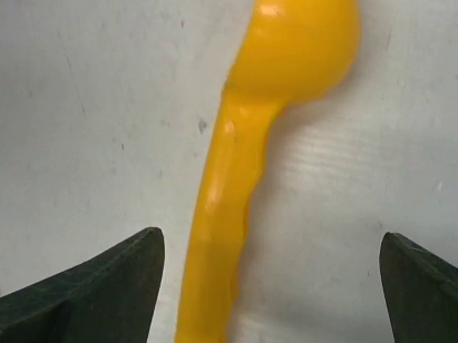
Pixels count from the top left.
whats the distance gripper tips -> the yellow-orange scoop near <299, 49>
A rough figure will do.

7 cm

